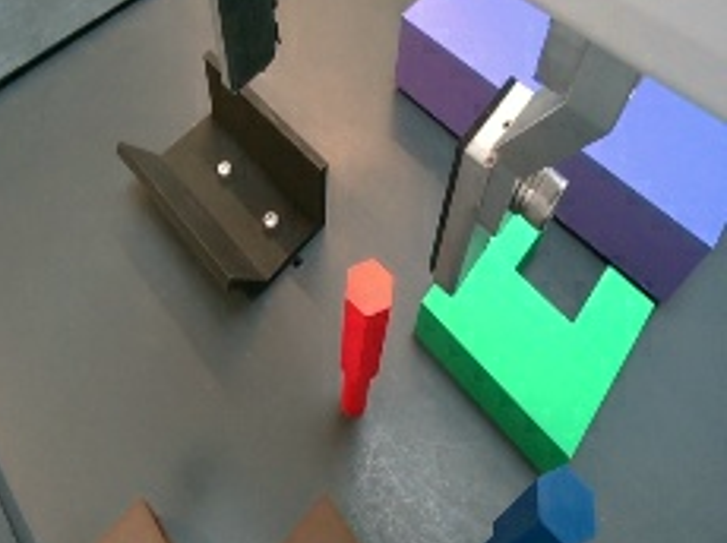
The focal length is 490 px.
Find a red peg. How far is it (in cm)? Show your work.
Pixel: (365, 336)
Edges: (343, 337), (384, 340)
Apparent span = √((384 − 343)² + (340 − 337)²) = 41 px
Physical span ≈ 1.9 cm
Depth = focal length × physical span ÷ apparent span = 490 × 1.9 ÷ 41 = 22.7 cm
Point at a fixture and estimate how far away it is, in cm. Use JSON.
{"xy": [229, 184], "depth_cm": 36.2}
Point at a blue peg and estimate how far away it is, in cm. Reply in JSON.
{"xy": [535, 525], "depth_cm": 17.7}
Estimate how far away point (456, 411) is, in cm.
29.5
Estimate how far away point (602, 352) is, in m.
0.28
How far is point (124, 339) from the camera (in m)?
0.32
